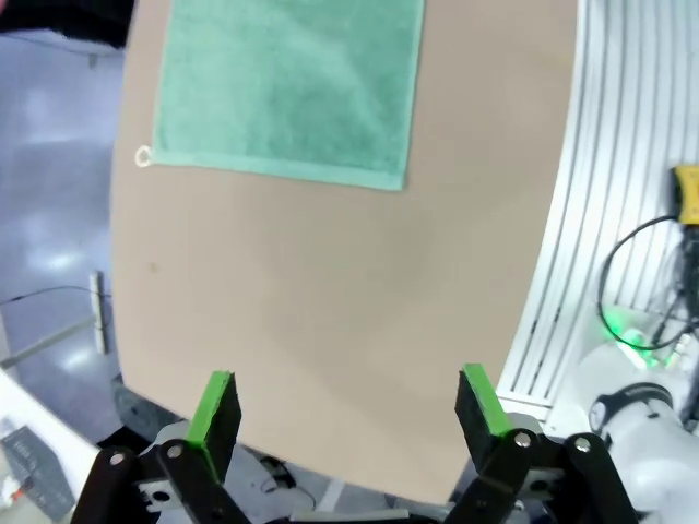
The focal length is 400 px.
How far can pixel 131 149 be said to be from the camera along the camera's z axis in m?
0.51

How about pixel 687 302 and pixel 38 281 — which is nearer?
pixel 687 302

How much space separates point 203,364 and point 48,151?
210.2cm

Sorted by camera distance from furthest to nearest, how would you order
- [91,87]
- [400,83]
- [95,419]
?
[95,419] → [91,87] → [400,83]

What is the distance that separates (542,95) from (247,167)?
13.51 inches

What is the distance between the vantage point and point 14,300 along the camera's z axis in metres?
2.23

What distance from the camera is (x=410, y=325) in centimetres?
44.9

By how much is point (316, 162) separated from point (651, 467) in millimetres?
500

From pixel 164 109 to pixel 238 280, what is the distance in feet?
0.85

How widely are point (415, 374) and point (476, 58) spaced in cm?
36.5

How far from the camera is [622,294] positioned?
48.8cm

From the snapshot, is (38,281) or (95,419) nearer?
(38,281)

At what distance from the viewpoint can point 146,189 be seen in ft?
1.68

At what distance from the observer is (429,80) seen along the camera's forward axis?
37.5 centimetres

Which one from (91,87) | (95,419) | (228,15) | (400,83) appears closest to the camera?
(400,83)

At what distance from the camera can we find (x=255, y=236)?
0.48 m

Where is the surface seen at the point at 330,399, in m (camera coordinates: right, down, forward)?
(-0.024, 0.172, 0.507)

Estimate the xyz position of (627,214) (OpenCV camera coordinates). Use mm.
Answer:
(395, -77, 461)

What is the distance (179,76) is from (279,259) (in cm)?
28.3

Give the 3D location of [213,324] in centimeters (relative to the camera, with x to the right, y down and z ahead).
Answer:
(-18.9, 7.8, 53.3)

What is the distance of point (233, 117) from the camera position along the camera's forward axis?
0.45m

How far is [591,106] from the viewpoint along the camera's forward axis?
43.9 cm

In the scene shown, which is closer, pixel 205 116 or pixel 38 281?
pixel 205 116
